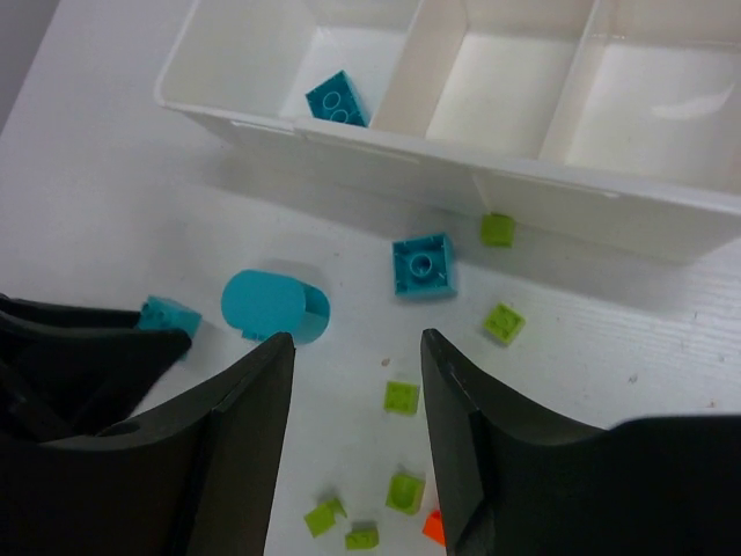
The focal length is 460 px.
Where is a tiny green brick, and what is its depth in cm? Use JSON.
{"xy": [356, 538], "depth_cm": 24.8}
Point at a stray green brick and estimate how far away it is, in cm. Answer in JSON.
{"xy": [503, 323], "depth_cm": 23.9}
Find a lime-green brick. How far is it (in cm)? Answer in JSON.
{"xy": [498, 226], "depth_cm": 24.8}
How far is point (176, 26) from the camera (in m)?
0.43
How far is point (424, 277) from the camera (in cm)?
25.5
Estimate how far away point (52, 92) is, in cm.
49.2
